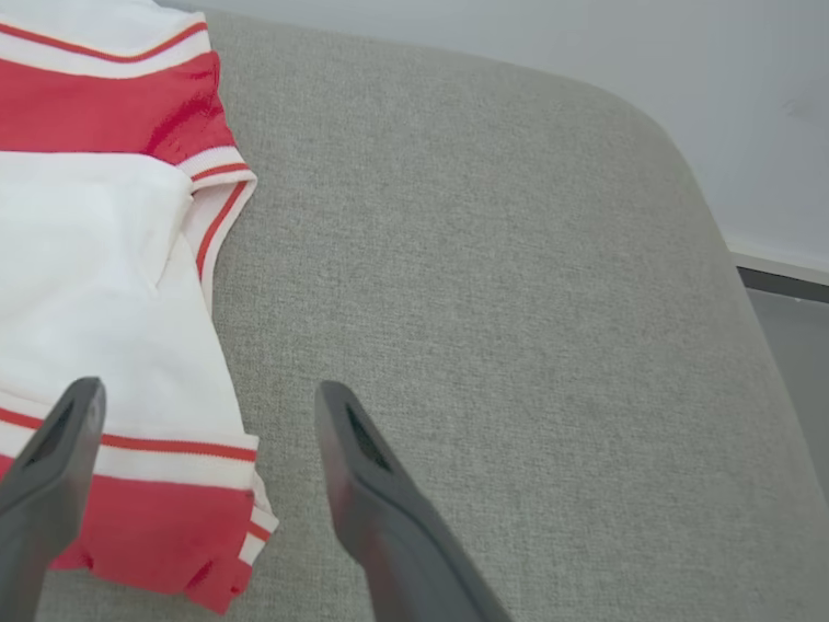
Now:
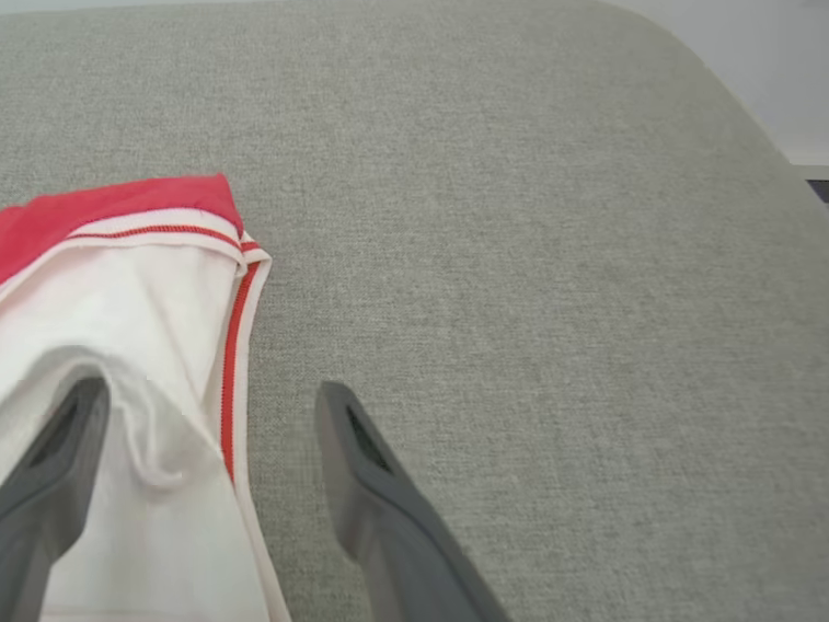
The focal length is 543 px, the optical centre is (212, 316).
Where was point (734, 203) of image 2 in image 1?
[700, 349]
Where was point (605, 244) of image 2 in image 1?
[590, 378]
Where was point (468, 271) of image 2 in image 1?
[474, 390]
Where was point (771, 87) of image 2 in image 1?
[738, 179]
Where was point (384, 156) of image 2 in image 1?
[415, 254]
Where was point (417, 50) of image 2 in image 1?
[456, 135]
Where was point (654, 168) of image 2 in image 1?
[642, 303]
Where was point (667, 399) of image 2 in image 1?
[616, 535]
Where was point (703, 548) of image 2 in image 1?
out of view
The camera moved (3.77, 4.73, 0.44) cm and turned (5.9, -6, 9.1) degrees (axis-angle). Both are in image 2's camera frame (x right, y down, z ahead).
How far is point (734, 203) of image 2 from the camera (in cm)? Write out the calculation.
Match in image 1: (700, 349)
Lens distortion: too large to triangulate
Estimated depth ≈ 21.3 cm
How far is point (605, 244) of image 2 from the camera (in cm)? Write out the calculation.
Match in image 1: (590, 378)
Lens distortion: small
With the camera's turn undone = (590, 378) rotated by (-5.9, 6, -9.1) degrees = (697, 371)
Shift in y = 371 − 244 = 127 px
Pixels from centre = 371 − 316 = 55 px
Depth = (focal length × move down − pixels from centre × move ahead) / shift = (543 × 4.73 − 55 × 0.44) / 127 = (2568.39 − 24.2) / 127 = 2544.19 / 127 = 20.0 cm
